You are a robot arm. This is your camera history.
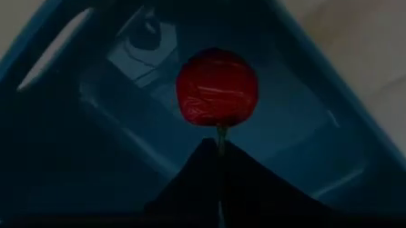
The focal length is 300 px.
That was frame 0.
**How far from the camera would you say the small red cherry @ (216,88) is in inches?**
3.5 in

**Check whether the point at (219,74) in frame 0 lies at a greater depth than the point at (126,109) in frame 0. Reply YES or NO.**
NO

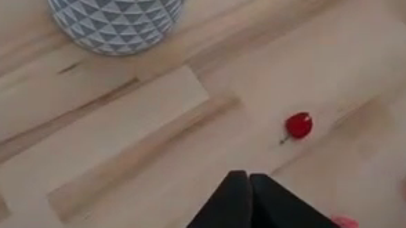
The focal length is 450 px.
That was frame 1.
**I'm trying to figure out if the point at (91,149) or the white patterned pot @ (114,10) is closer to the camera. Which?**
The white patterned pot @ (114,10)

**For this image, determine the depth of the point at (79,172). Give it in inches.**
15.3 in

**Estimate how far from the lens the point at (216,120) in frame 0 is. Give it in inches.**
3.6 in

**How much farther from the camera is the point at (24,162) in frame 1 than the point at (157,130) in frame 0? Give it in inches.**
9.4 in

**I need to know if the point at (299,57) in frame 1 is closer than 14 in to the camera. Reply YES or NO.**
NO

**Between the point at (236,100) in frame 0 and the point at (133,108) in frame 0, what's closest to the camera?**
The point at (236,100) in frame 0

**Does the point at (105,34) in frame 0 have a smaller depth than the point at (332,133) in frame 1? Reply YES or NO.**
YES

